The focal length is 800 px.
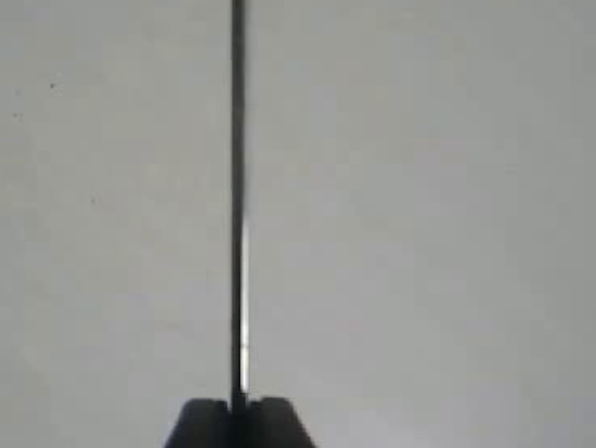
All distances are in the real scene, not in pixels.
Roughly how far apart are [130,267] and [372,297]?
0.119 m

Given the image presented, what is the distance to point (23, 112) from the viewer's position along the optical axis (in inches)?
10.30

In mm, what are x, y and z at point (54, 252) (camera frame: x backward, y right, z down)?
(-267, -83, 10)

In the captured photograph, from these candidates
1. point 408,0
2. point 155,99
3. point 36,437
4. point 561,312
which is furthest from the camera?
point 561,312

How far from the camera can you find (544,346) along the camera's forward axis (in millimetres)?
432

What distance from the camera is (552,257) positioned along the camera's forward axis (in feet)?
1.434

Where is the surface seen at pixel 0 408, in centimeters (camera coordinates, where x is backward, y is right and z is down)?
(-25.4, -9.7, 6.0)

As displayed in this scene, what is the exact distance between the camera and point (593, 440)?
45.6 centimetres

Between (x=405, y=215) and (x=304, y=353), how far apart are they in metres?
0.083

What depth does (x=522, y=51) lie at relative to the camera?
0.425 m

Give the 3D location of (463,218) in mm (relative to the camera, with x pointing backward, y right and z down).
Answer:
(-395, 79, -3)

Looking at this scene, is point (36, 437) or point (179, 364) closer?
point (36, 437)

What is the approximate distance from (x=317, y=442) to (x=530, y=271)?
157mm

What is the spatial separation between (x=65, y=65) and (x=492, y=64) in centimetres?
22.6

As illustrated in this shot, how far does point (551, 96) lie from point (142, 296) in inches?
10.24

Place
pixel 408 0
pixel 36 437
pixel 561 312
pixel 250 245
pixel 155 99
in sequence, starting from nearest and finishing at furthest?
pixel 36 437
pixel 155 99
pixel 250 245
pixel 408 0
pixel 561 312

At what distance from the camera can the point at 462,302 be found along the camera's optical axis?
393 mm

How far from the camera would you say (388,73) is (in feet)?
1.203

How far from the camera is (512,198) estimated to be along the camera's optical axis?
1.369ft

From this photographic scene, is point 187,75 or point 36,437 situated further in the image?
point 187,75

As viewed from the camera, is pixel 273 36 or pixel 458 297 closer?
pixel 273 36

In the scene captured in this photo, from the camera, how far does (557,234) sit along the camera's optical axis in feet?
1.445

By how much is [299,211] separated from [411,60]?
96mm
